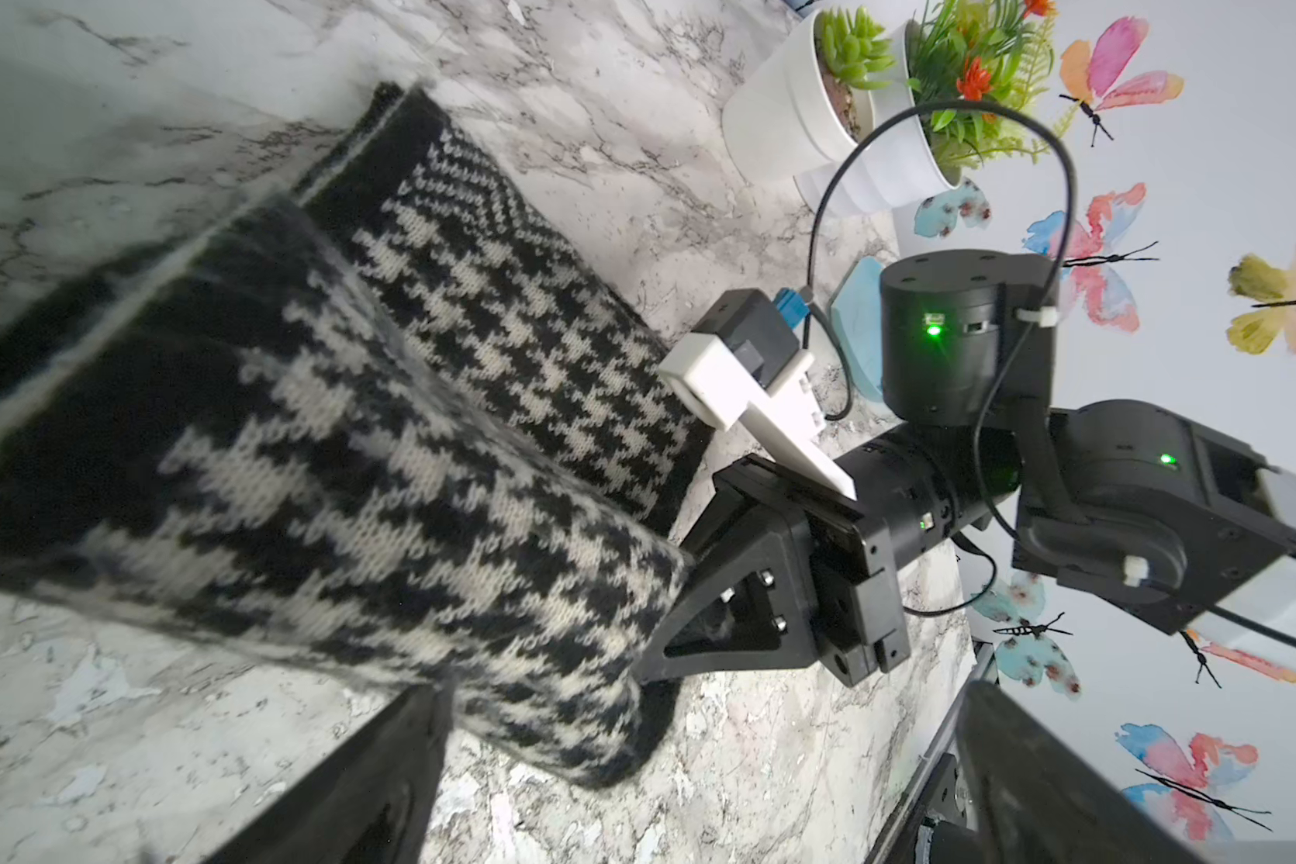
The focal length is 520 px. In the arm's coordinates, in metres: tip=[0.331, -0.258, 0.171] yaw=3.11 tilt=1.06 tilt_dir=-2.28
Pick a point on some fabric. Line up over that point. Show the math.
Fabric: at (340, 448)
Spot straight below the gripper: (502, 660)
Error right in the picture ~ -0.047 m
Error up in the picture ~ 0.046 m
Picture right, in the arm's axes = (cos(yaw), sin(yaw)) = (cos(3.11), sin(3.11)) = (-1.000, 0.032)
Picture up, in the arm's axes = (-sin(yaw), cos(yaw)) = (-0.032, -1.000)
Move = error right * picture right + error up * picture up = -0.047 * (-1.000, 0.032) + 0.046 * (-0.032, -1.000) = (0.046, -0.048) m
Target = tip + move = (0.331, -0.258) + (0.046, -0.048) = (0.377, -0.306) m
Distance to move = sqrt(0.046**2 + (-0.048)**2) = 0.066 m
Lined up before the move (within 0.02 m)? 0.066 >= 0.02, so no
